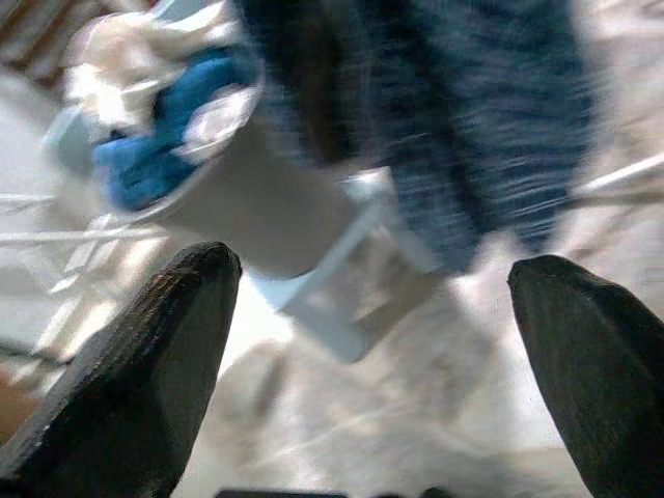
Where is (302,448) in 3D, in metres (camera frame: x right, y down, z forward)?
(-0.065, 0.431, 0.882)

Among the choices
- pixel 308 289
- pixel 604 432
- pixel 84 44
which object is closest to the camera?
pixel 604 432

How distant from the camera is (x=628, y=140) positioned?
80.9 centimetres

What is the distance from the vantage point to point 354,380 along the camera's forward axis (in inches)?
34.94

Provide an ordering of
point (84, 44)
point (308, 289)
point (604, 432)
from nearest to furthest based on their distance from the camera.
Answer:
point (604, 432), point (84, 44), point (308, 289)

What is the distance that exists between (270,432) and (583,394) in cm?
96.7

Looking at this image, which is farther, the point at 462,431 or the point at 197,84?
the point at 462,431

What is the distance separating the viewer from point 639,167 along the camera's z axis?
77.8 cm

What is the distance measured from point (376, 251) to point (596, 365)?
0.922 metres

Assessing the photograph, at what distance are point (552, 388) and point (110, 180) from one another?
549 millimetres

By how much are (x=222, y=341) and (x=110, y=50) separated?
52.9 centimetres

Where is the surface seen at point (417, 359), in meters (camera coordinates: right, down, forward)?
(0.170, 0.231, 0.842)

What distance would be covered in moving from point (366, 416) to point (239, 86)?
66.0 cm

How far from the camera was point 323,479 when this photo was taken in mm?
837

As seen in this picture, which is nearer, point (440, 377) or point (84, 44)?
point (84, 44)

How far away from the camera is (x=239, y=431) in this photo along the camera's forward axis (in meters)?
0.983

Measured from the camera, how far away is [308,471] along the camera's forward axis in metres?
0.856

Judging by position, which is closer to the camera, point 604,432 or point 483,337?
point 604,432

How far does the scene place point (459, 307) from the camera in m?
0.840

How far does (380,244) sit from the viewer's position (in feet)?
3.257

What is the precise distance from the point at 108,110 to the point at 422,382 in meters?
0.700

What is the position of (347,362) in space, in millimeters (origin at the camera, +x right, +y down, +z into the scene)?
(30, 253, 897)

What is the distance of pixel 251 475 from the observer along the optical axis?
2.997ft
